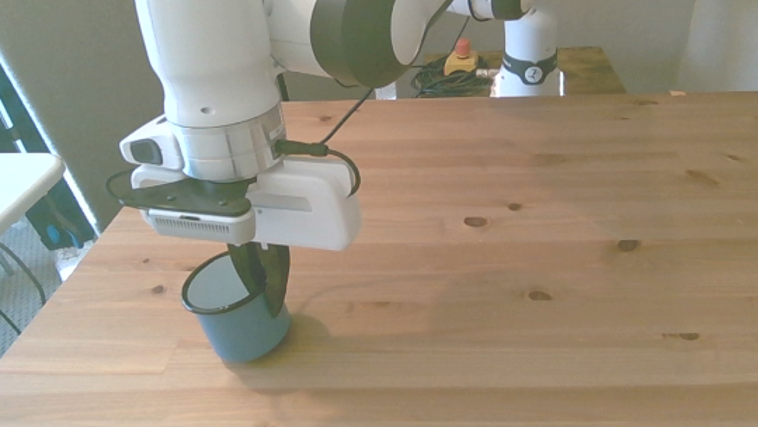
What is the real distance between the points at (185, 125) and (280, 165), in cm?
7.6
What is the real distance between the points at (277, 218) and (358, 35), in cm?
17.1
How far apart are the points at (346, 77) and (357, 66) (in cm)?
2.2
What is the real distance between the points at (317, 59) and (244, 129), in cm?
7.8
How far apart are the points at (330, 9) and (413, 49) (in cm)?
7.3
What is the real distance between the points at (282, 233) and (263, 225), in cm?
1.8
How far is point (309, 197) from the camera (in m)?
0.440
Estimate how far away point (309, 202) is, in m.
0.443
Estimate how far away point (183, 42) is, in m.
0.372
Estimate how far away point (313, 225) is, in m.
0.452
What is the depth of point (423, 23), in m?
0.452
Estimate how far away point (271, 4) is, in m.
0.431
